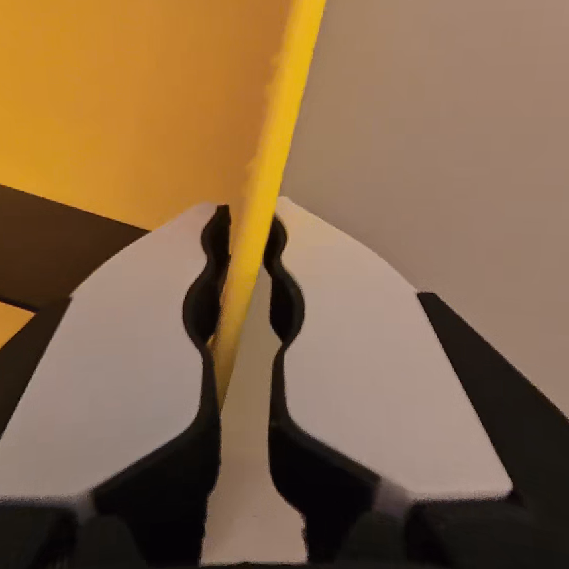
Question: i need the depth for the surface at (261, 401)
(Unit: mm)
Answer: 227 millimeters

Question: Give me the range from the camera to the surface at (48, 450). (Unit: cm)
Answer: 7 centimeters

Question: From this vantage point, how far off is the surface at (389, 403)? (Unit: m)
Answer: 0.08 meters

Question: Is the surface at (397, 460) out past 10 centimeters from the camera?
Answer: Nope

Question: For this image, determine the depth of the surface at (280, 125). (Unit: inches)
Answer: 4 inches

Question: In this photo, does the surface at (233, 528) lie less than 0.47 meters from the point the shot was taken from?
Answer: Yep

